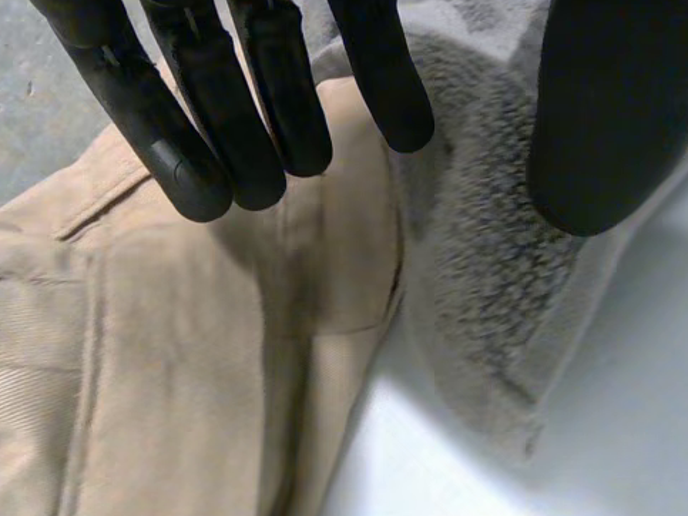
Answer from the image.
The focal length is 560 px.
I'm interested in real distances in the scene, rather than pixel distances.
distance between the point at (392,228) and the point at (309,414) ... 6.0 cm.
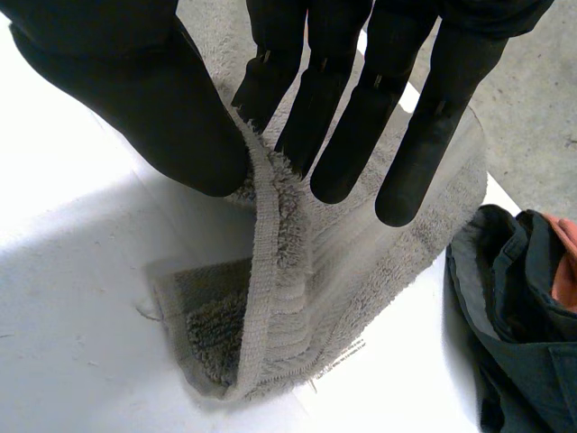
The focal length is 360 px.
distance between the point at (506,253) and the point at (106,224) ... 26.8 cm.
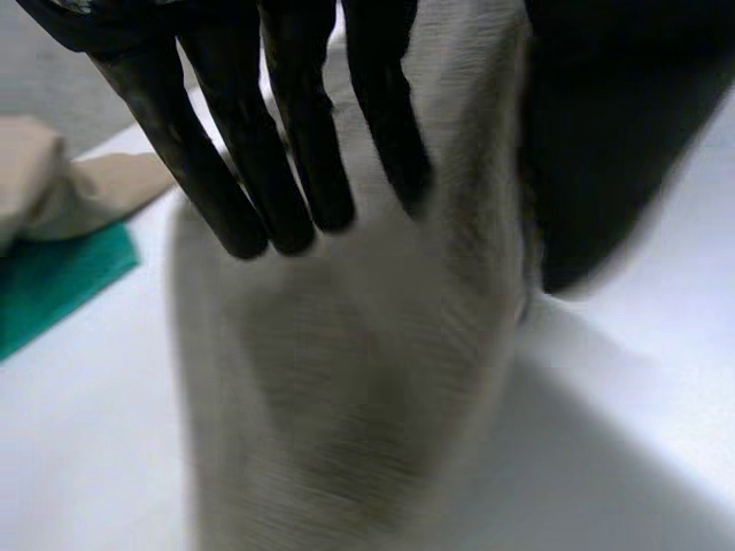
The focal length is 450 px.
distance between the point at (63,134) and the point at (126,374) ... 47.4 cm.
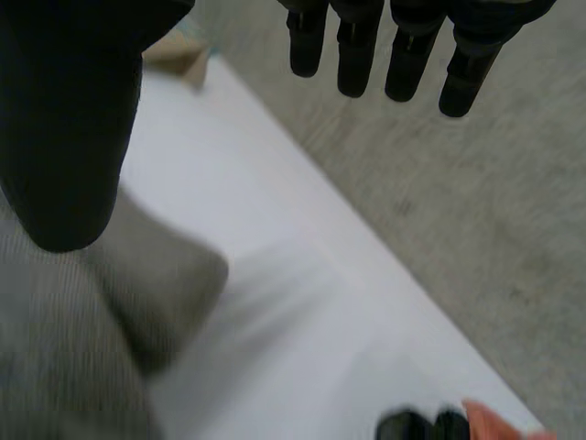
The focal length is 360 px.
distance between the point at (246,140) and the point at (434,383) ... 42.8 cm.
